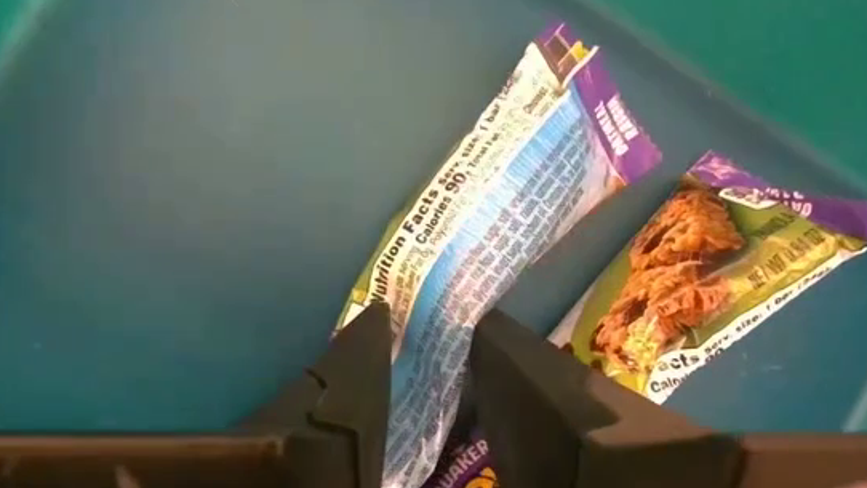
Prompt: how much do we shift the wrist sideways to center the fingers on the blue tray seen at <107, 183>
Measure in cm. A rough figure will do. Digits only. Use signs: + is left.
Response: 7

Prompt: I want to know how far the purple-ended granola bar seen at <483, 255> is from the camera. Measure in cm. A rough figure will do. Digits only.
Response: 11

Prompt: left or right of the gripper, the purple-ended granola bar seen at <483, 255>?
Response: right

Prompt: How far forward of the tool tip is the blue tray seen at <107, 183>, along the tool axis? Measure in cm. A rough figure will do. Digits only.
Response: 2

